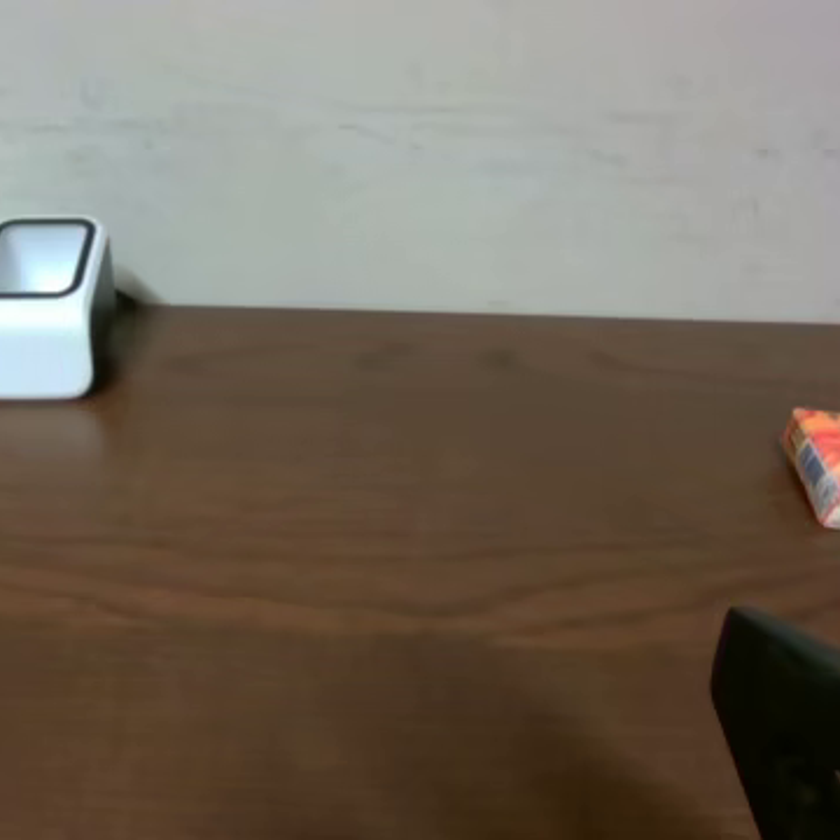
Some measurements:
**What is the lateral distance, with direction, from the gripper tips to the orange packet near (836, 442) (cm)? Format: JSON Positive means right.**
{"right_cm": 28}

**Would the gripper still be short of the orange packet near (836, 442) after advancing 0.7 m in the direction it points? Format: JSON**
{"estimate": false}

